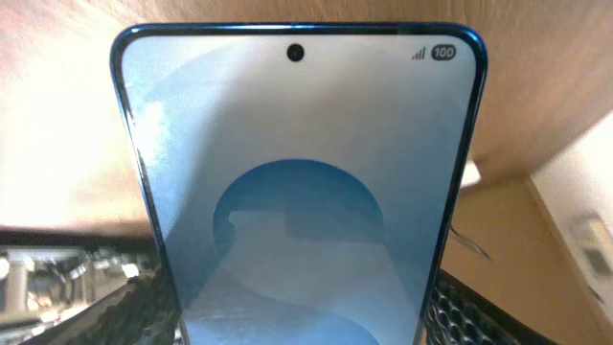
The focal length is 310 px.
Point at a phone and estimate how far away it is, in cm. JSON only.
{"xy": [299, 121], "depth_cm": 6.6}
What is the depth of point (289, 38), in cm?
5.9
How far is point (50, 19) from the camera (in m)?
0.14
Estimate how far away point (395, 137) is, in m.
0.07
